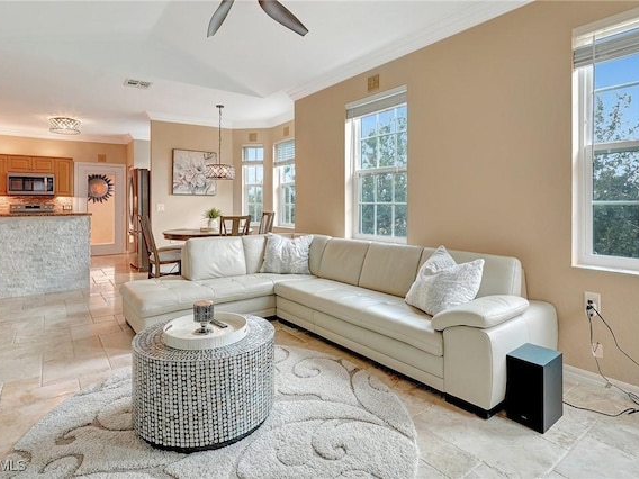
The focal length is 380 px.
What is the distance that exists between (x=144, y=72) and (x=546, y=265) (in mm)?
4739

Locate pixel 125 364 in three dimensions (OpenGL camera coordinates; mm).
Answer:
(-1447, -934, -2771)

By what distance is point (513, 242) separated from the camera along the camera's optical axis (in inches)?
118

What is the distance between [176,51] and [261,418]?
178 inches

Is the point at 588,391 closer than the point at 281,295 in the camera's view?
Yes

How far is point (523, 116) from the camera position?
287cm

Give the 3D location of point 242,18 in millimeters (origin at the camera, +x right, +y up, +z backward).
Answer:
(-774, 2213, -3761)

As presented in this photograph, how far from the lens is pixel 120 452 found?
1.73m

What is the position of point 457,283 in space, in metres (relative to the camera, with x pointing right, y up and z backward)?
(0.92, -0.30, -2.56)

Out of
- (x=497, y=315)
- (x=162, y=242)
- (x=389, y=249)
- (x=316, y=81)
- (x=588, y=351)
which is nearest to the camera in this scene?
(x=497, y=315)

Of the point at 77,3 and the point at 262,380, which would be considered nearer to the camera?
the point at 262,380

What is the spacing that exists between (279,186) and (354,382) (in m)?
4.96

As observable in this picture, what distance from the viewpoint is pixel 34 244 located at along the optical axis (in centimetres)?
501

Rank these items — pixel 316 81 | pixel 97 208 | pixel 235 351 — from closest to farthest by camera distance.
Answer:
pixel 235 351
pixel 316 81
pixel 97 208

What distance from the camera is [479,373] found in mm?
2080

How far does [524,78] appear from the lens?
9.40ft

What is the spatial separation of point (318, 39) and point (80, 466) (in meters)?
3.95

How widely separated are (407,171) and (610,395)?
2349mm

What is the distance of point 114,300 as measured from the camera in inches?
183

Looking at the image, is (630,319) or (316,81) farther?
(316,81)

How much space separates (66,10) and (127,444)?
4.03 m

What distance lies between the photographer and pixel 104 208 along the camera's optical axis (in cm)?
889

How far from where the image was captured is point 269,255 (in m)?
4.20
